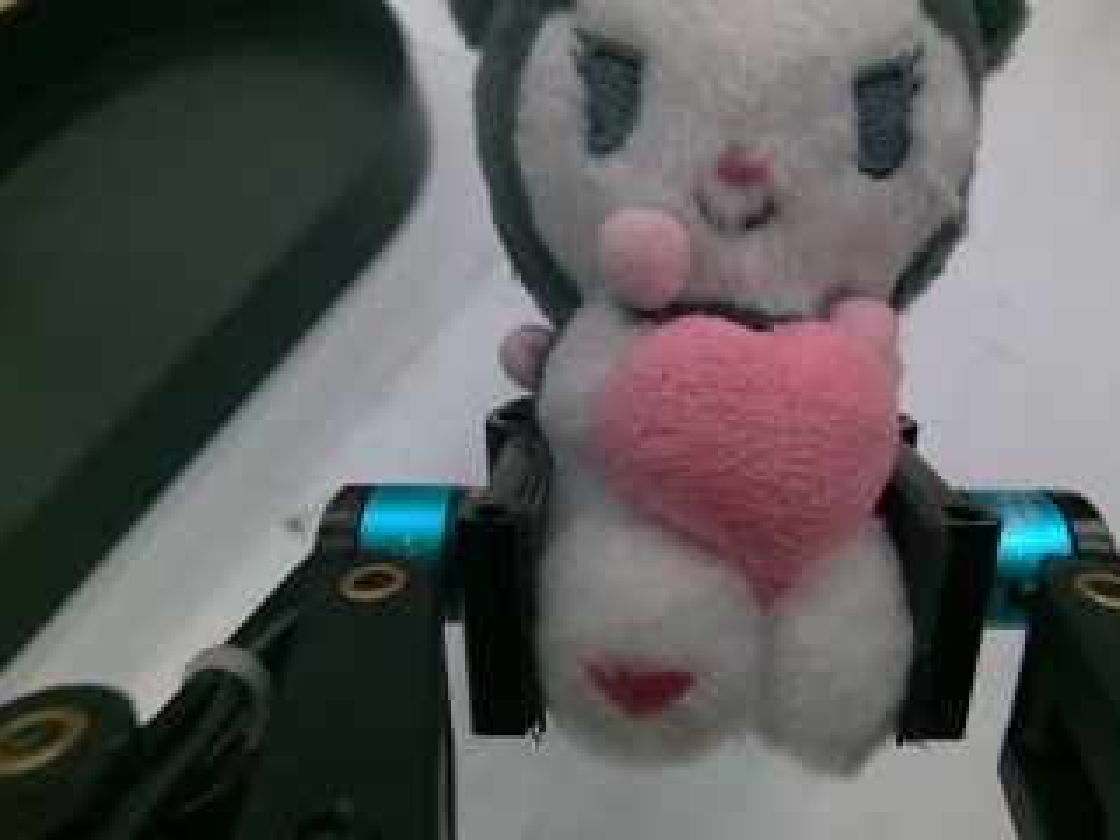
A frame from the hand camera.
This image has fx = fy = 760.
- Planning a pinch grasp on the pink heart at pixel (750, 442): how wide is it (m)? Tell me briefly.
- The breadth of the pink heart at pixel (750, 442) is about 0.022m.
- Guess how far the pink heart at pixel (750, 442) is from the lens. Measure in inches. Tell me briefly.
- The pink heart at pixel (750, 442) sits 2.2in from the camera.
